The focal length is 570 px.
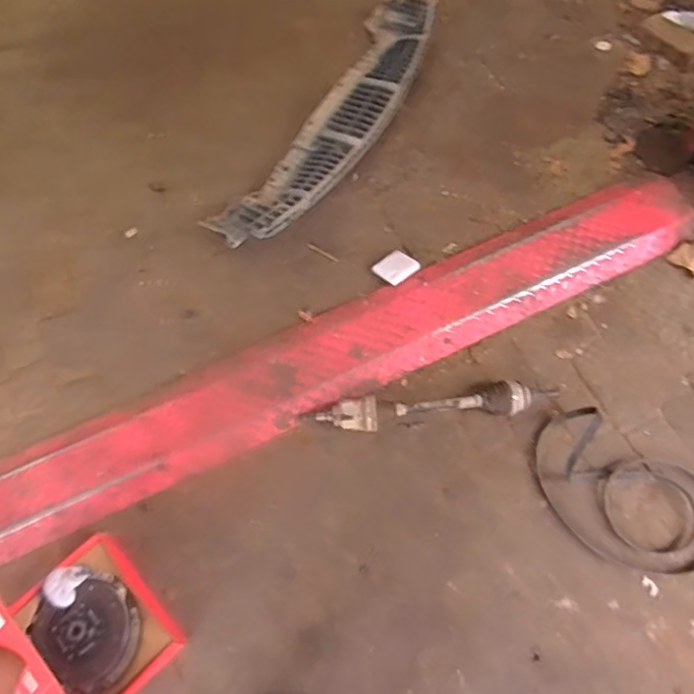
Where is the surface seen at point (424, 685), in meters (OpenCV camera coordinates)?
(0.167, 0.733, 1.229)

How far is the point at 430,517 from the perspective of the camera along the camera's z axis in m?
1.354

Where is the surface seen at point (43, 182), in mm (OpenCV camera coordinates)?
(-992, -538, 1825)

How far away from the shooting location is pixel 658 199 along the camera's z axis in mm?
1542

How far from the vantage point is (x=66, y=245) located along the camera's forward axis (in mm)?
1751

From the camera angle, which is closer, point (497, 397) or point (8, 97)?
point (497, 397)

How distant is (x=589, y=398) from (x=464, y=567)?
1.694 ft

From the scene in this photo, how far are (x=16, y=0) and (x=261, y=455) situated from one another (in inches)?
80.05

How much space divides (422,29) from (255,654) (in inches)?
70.78

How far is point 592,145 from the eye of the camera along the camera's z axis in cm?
167.3

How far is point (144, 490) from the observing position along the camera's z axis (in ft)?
4.694

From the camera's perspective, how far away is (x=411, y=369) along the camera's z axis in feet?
4.868

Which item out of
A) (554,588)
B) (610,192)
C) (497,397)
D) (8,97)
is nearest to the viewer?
(554,588)

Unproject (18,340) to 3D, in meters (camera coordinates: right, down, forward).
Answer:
(-0.982, -0.019, 1.666)

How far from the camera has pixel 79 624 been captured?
1285 mm

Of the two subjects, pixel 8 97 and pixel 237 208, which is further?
pixel 8 97

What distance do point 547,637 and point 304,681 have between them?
1.755 ft

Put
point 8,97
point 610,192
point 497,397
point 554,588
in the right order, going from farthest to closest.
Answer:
point 8,97
point 610,192
point 497,397
point 554,588

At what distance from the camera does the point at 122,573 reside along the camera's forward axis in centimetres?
132.7

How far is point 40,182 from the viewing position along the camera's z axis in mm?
1829

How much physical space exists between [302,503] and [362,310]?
52.8 centimetres

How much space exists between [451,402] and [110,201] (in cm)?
123.8
